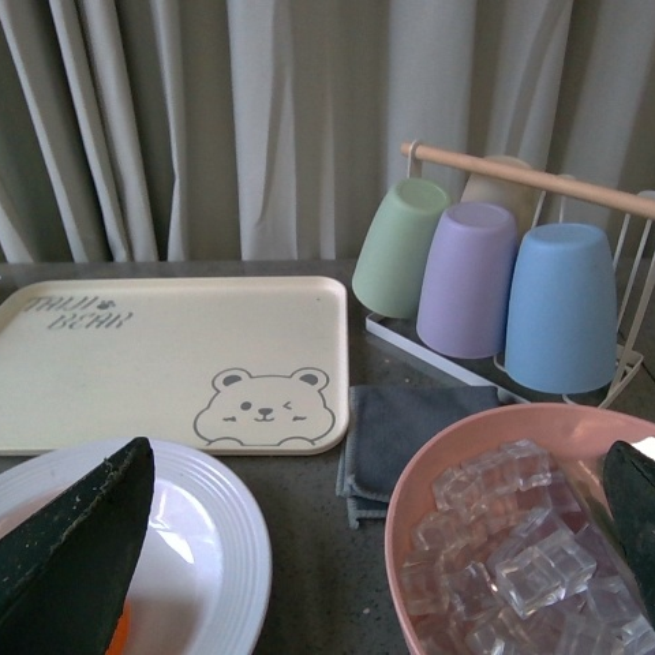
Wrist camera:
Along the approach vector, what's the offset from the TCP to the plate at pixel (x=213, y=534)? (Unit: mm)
147 mm.

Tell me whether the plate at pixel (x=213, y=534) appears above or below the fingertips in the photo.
Below.

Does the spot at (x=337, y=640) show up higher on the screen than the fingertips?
No.

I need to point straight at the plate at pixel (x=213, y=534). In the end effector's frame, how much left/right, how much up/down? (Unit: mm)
Left: 82 mm, then down: 200 mm.

